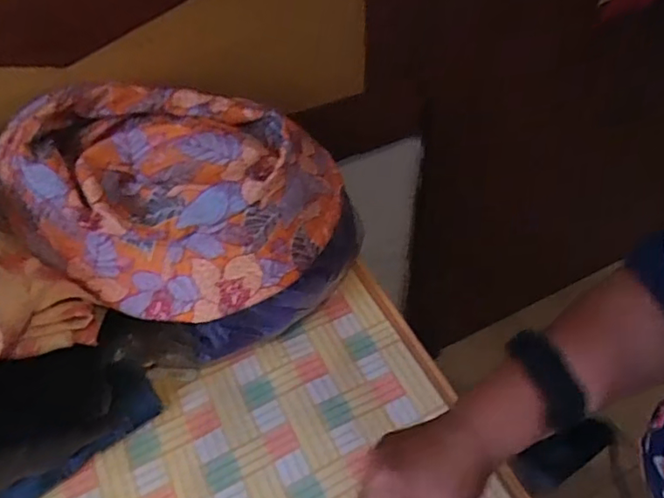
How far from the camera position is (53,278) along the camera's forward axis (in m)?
0.469

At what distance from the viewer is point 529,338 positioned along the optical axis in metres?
0.389

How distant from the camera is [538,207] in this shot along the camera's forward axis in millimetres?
1223

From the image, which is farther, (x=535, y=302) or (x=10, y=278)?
(x=535, y=302)

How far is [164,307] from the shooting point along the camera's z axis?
455 mm

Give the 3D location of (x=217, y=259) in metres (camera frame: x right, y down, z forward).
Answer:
(-0.088, 0.008, 0.446)

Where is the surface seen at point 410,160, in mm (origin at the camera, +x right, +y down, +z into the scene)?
(119, -135, 850)

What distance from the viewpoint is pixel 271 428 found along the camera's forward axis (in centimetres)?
52.0

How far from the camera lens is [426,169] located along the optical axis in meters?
1.050

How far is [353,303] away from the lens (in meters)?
0.607

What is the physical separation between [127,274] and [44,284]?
0.060m

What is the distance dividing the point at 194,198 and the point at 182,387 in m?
0.208

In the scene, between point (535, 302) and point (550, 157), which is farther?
point (535, 302)

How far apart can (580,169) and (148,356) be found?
981 millimetres

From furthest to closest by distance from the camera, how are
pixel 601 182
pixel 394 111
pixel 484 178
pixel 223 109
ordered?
pixel 601 182, pixel 484 178, pixel 394 111, pixel 223 109

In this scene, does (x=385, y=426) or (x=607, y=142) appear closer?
(x=385, y=426)

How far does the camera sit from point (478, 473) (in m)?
0.348

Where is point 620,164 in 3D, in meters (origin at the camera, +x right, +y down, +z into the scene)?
(0.629, -0.184, 1.195)

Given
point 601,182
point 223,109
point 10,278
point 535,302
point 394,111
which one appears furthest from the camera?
point 535,302

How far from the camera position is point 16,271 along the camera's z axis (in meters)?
0.449

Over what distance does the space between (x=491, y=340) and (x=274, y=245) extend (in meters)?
0.972

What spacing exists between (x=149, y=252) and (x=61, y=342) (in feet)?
0.308

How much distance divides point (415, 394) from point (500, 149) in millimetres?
638
